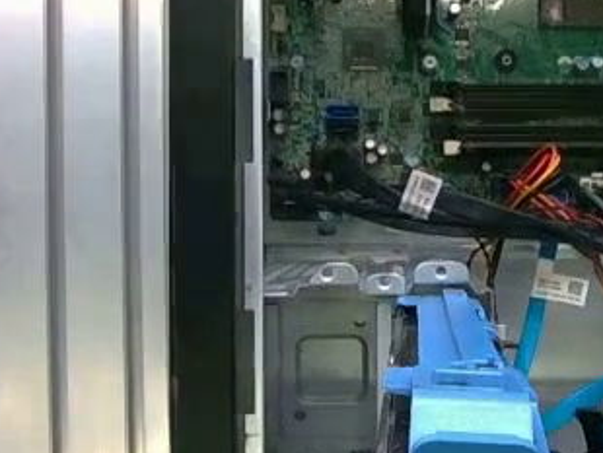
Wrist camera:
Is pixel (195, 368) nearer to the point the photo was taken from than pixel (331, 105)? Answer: yep
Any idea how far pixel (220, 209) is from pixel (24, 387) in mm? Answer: 243 millimetres
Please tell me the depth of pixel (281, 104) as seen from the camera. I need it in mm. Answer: 384 millimetres
